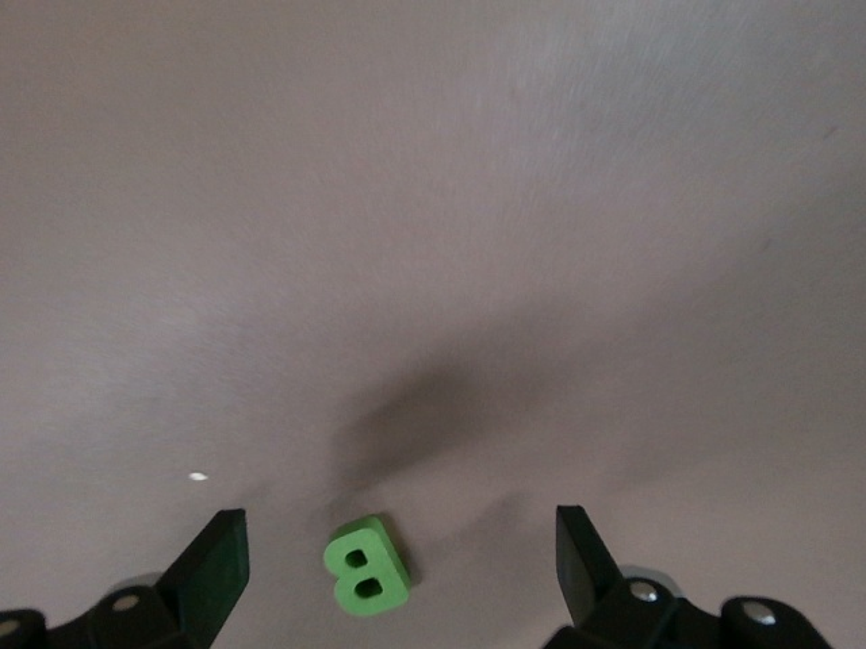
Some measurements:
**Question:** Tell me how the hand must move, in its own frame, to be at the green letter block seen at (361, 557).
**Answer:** 1.5 cm to the left, 2.4 cm down and 1.7 cm forward.

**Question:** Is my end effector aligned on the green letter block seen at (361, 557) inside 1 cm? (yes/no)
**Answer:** No.

